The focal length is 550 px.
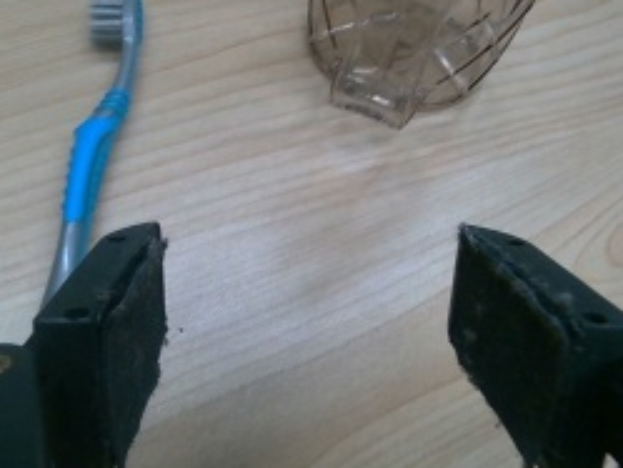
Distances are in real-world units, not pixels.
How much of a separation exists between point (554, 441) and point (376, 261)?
0.085 m

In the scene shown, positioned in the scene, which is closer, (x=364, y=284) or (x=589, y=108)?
(x=364, y=284)

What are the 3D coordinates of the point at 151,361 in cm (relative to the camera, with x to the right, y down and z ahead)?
(-2.7, 2.1, 8.8)

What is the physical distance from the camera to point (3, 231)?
0.455 feet

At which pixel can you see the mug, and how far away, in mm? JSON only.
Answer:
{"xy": [421, 18], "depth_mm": 131}

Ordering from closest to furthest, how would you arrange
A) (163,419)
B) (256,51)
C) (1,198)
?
(163,419)
(1,198)
(256,51)

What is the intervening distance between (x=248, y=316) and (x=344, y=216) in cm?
4.4

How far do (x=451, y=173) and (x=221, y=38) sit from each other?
9.6cm

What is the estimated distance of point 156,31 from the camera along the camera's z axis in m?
0.194

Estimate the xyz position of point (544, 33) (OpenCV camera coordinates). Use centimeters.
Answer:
(9.7, -8.4, 23.7)

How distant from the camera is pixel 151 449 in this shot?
0.118 metres

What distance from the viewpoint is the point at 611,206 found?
0.617 feet

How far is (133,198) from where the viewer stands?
6.01 inches

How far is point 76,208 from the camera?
0.439 feet

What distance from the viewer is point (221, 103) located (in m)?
0.180

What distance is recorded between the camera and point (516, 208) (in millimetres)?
179

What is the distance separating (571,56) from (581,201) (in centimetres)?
7.8

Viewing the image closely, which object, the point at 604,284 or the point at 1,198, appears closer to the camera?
the point at 1,198

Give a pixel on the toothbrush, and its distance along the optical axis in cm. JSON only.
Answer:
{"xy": [91, 151], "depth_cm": 14.4}
